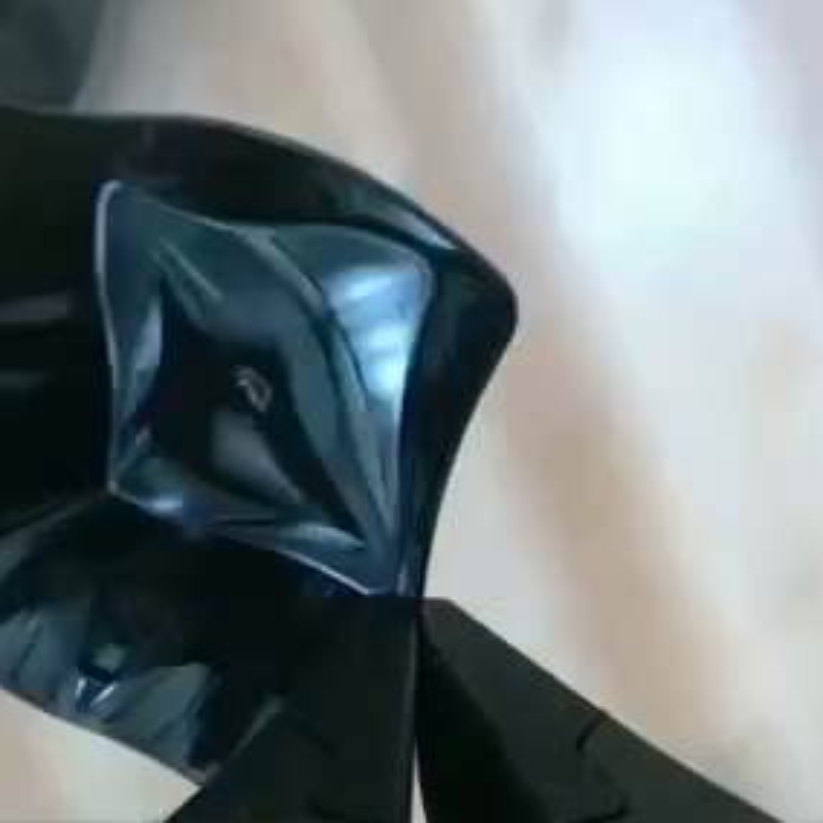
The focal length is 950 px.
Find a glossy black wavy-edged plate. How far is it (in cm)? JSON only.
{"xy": [184, 334], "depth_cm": 12.3}
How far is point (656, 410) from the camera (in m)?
0.290
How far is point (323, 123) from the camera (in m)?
0.294
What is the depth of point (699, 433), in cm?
28.9
